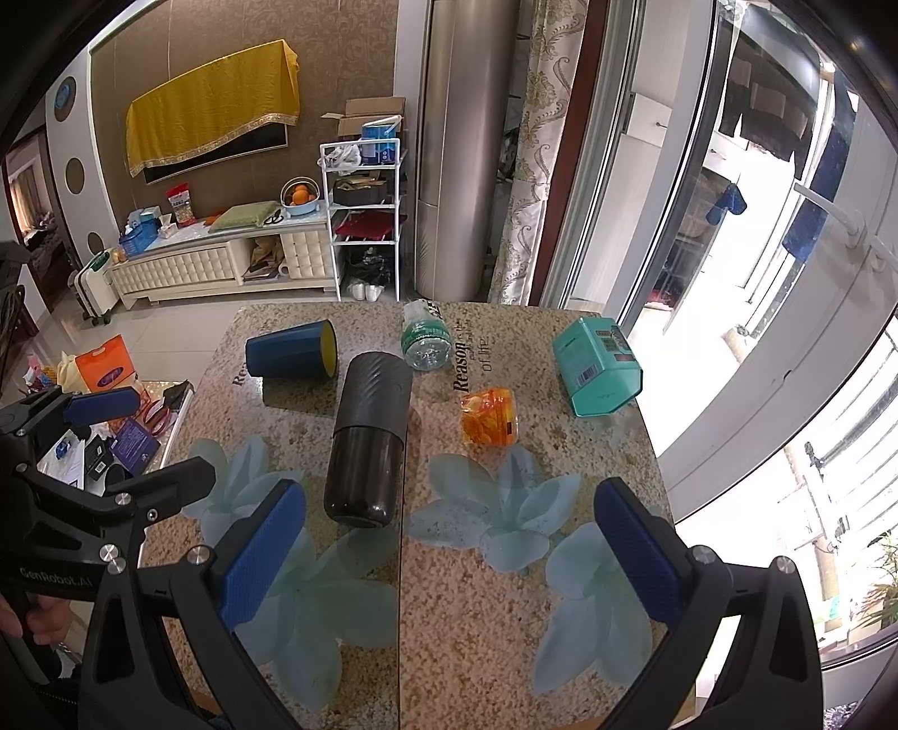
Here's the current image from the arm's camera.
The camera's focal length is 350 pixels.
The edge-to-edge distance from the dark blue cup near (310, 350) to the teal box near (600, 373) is 11.0 inches.
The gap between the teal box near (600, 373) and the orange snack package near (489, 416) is 3.1 inches.
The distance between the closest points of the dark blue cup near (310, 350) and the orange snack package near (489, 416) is 6.4 inches.
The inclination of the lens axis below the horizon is 47 degrees.
